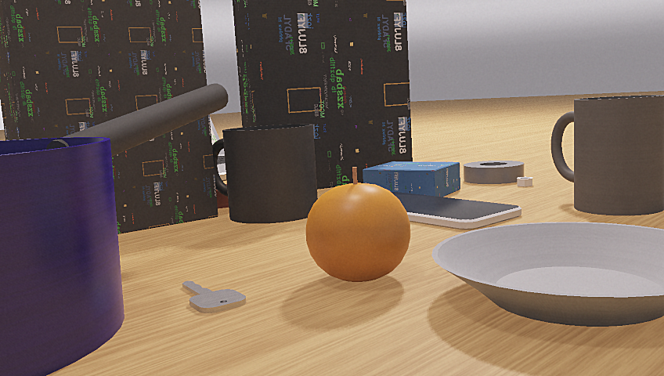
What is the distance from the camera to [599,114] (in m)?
0.52

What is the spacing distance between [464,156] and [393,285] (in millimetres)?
695

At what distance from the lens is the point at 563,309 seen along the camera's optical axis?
280mm

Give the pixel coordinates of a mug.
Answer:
(268,172)

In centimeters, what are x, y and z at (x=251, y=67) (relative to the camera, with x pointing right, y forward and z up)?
(-9.0, 71.4, 13.4)

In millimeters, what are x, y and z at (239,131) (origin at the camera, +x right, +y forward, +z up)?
(-82, 567, 50)

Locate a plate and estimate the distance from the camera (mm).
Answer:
(564, 270), 364 mm

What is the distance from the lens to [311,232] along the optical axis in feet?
1.21

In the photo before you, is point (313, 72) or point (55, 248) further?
point (313, 72)

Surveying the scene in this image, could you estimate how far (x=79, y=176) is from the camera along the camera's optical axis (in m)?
0.28

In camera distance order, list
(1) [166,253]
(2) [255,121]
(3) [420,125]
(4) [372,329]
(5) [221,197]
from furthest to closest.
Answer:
(3) [420,125] > (2) [255,121] > (5) [221,197] > (1) [166,253] > (4) [372,329]

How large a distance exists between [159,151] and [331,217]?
10.87 inches

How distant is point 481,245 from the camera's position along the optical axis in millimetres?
379

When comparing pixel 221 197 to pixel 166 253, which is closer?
pixel 166 253

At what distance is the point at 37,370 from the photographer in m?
0.27

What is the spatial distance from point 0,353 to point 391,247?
0.648ft

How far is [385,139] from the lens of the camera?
0.79m

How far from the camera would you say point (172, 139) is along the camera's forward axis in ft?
1.92

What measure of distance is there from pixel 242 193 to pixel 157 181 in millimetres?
79

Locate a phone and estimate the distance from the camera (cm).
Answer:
[455, 211], 53.3 cm
